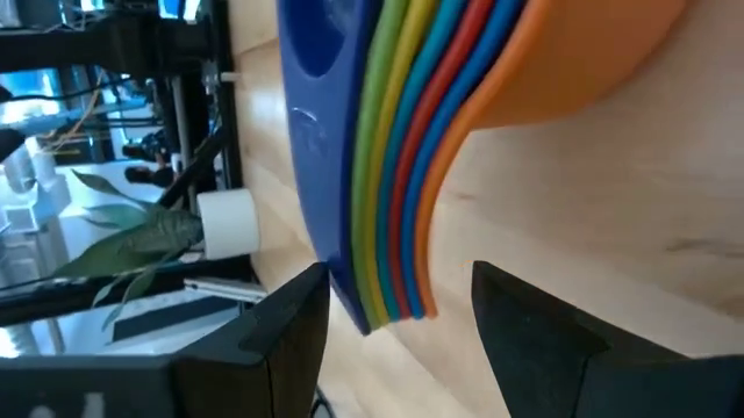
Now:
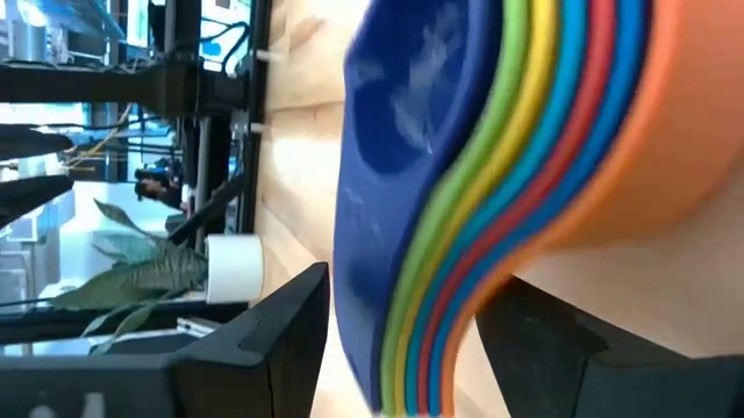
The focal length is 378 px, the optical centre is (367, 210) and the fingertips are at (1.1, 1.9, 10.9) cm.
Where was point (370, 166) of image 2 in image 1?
[307, 70]
